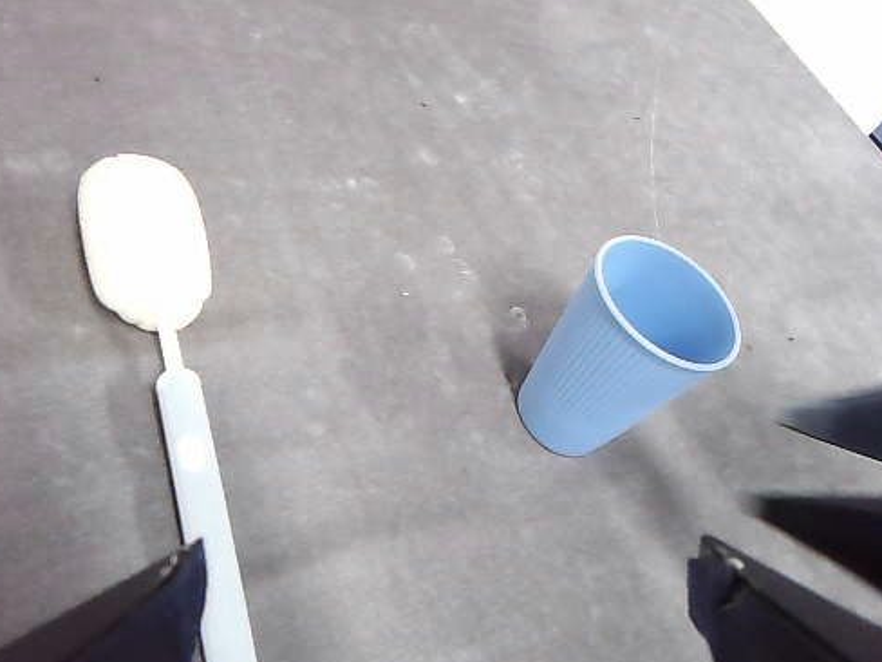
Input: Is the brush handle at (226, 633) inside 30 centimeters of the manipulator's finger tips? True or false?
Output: true
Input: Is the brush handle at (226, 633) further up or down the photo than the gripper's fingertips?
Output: down
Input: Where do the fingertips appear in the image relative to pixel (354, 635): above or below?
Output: above
